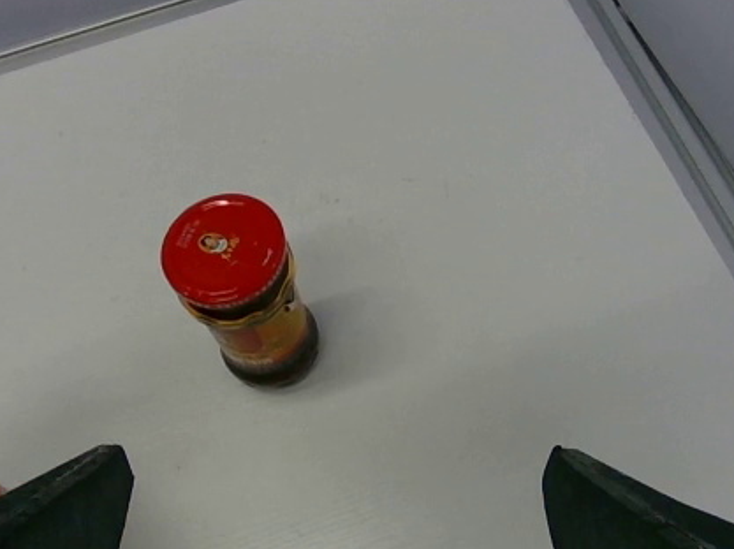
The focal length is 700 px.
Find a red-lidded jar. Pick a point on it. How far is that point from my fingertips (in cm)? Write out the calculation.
Where the fingertips would meet: pixel (332, 462), depth ≈ 14.9 cm
Red-lidded jar: pixel (226, 254), depth ≈ 35.0 cm
Forward = object depth - fingertip depth = 35.0 - 14.9 = 20.1 cm
Right of the fingertips ≈ -5.3 cm
Down from the fingertips ≈ -7.7 cm
Distance = sqrt(forward^2 + right^2 + down^2) = sqrt(20.1^2 + (-5.3)^2 + (-7.7)^2) = 22.2 cm
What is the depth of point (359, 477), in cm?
43.3
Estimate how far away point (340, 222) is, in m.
0.508
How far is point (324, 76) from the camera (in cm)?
56.5
